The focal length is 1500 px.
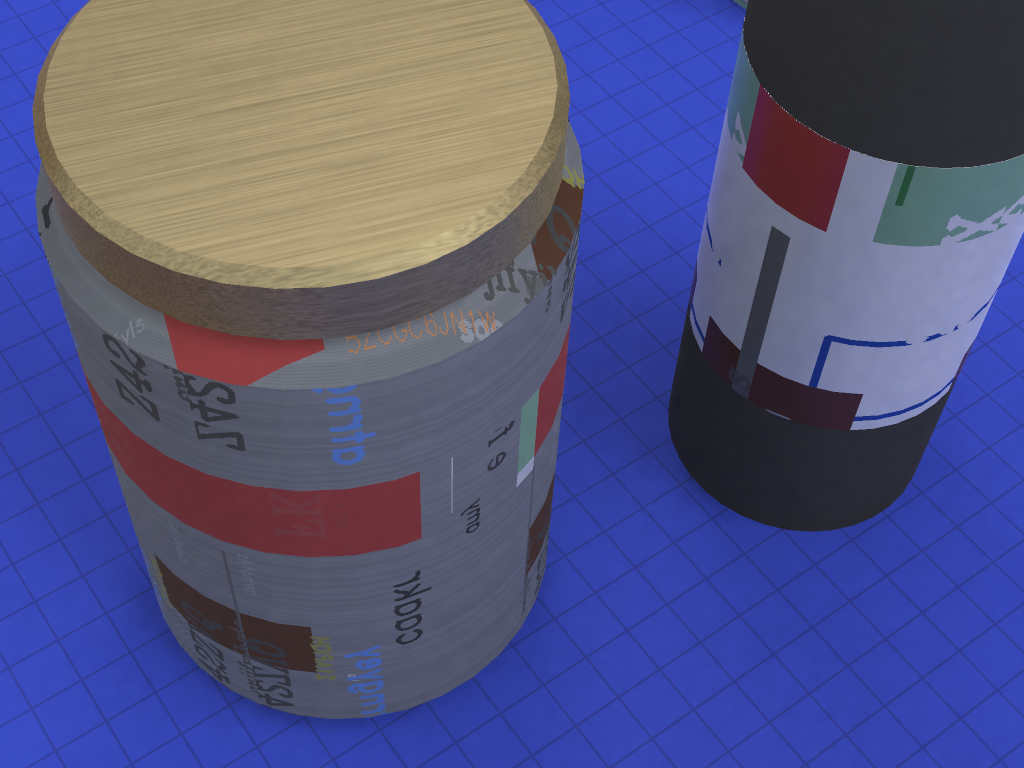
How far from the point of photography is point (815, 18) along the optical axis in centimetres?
23.7

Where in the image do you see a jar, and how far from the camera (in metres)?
(321, 322), 0.207 metres

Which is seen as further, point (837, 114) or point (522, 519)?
point (522, 519)

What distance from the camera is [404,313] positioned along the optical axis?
21.0cm

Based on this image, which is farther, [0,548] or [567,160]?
[0,548]

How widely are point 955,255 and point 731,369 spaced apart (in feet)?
0.19

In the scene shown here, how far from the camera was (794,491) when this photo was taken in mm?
327

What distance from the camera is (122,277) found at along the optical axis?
21.1 cm

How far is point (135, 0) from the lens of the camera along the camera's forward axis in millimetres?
232

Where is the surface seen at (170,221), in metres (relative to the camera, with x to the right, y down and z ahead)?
(-0.047, -0.022, 0.205)

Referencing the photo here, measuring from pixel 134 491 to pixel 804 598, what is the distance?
0.488 ft

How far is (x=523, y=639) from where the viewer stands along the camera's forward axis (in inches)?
12.62

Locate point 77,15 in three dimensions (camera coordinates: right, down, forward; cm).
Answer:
(-6.6, -5.6, 22.9)

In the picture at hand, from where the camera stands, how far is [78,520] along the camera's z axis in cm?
33.5

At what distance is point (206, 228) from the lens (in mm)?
204

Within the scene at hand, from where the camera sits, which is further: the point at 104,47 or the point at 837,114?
the point at 837,114

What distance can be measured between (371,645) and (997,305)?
0.19 m
